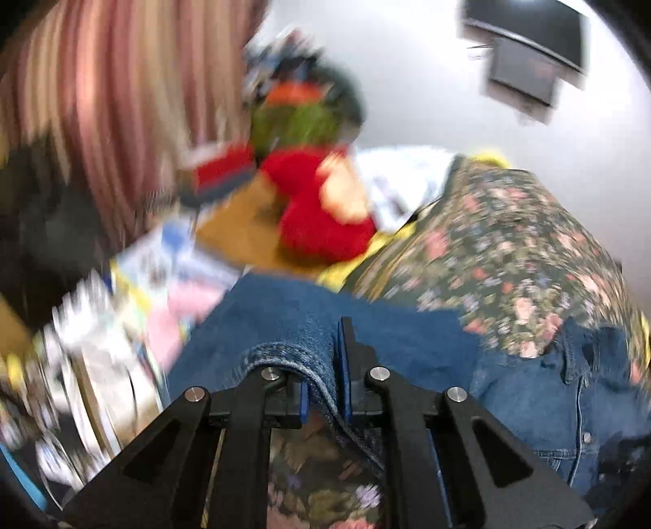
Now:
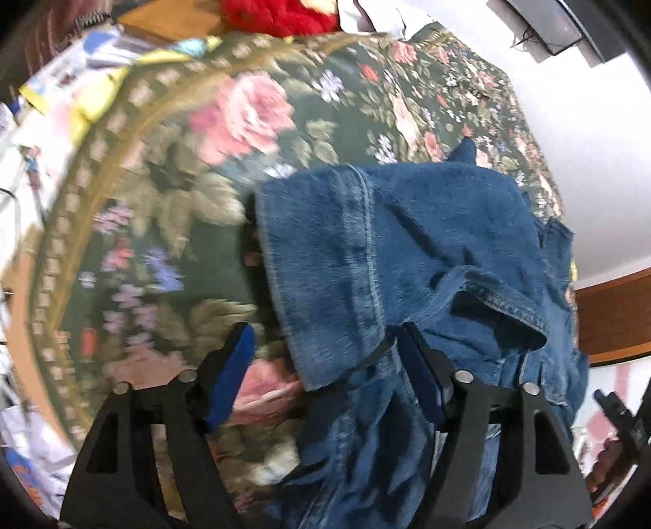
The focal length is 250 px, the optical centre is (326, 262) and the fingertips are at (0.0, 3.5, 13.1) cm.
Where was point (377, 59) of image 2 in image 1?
[415, 283]
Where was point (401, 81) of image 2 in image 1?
[437, 283]
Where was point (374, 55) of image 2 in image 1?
[412, 281]
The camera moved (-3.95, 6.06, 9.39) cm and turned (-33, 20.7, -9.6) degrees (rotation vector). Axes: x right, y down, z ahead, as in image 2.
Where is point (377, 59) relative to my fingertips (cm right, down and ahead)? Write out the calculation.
Same point in image 1: (415, 283)
Lens distortion: too large to triangulate
Depth by eye ≈ 16.3 cm
Right of the camera ≈ 4.6 cm
Down from the camera ≈ -17.9 cm
From the fingertips = (right, down, depth) − fingertips = (4.6, -17.9, 16.3) − (0.0, 3.5, 13.1) = (4.6, -21.4, 3.2) cm
Between the fingers? no
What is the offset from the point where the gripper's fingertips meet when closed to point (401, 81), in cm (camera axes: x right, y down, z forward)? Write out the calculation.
Same point in image 1: (437, 283)
Lens distortion: too large to triangulate
Depth by eye ≈ 20.6 cm
Right of the camera ≈ 8.1 cm
Down from the camera ≈ -19.4 cm
From the fingertips = (right, down, depth) − fingertips = (8.1, -19.4, 20.6) − (0.0, 3.5, 13.1) = (8.1, -22.9, 7.5) cm
Between the fingers? no
